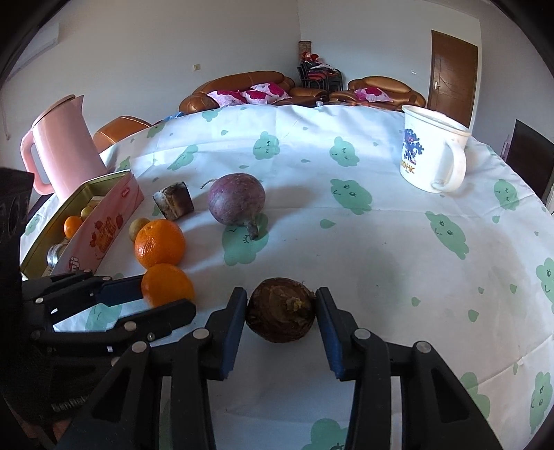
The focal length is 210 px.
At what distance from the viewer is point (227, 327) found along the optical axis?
0.083m

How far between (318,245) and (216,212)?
9.0 cm

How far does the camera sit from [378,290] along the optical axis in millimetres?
139

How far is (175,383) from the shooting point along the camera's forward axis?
49mm

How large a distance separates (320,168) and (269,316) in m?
0.218

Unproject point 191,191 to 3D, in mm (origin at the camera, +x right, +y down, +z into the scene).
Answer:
(-114, -60, 252)

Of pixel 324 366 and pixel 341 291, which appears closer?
pixel 324 366

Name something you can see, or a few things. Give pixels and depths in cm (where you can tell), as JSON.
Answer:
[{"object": "brown round fruit", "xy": [281, 314], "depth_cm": 10.6}, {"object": "small orange fruit", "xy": [73, 225]}]

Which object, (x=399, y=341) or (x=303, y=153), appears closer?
(x=399, y=341)

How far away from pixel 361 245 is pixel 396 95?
3.642m

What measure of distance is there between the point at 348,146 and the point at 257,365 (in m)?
0.313

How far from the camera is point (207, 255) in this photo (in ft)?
0.574

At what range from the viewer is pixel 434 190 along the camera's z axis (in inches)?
8.59

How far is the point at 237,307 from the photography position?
99 millimetres

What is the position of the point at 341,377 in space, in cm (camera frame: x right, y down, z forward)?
(2.3, 5.2, 6.5)

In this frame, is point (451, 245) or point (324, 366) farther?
point (451, 245)

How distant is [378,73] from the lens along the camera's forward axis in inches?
104.05

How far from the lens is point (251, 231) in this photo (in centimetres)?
18.5
